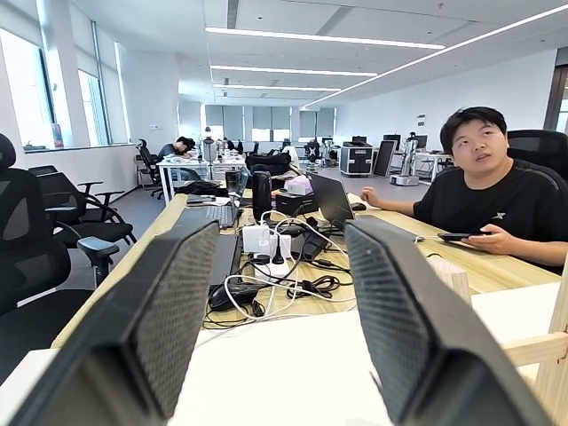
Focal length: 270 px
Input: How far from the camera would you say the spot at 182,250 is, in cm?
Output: About 7.3 cm from the camera.
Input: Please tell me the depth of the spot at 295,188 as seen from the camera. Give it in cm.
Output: 134.9 cm from the camera.
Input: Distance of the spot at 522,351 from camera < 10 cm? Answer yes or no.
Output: No
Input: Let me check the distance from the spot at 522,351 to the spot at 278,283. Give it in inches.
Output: 17.8 in
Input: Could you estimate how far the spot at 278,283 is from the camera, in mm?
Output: Close to 645 mm.
